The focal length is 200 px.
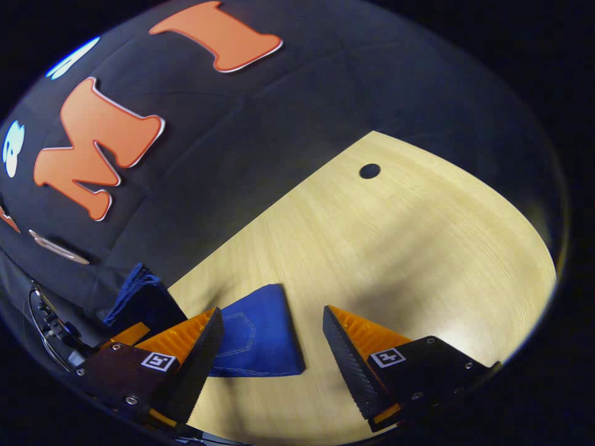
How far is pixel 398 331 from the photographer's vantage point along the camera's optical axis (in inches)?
9.22

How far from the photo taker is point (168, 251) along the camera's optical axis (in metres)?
0.545

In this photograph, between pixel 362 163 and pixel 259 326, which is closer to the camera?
pixel 259 326

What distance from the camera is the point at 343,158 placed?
55.3cm

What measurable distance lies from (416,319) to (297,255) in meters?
0.300

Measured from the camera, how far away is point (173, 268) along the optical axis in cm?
61.7

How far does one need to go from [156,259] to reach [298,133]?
635mm

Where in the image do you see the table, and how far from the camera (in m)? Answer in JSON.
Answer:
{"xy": [395, 248], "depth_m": 0.331}

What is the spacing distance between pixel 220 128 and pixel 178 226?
33.4 centimetres

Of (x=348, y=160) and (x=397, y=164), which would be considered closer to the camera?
(x=397, y=164)

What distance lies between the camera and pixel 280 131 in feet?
1.396

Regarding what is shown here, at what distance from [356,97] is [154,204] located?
625 mm

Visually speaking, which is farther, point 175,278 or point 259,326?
point 175,278

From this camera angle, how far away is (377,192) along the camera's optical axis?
42.7 cm

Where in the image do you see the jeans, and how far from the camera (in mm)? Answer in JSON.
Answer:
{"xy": [260, 341], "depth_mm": 294}

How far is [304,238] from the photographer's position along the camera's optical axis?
471 millimetres

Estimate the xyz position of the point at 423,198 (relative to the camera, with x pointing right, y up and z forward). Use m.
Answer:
(0.263, 0.058, 0.351)

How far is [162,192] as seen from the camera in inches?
15.58

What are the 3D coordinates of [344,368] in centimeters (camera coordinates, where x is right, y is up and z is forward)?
(3.2, -9.4, 8.3)
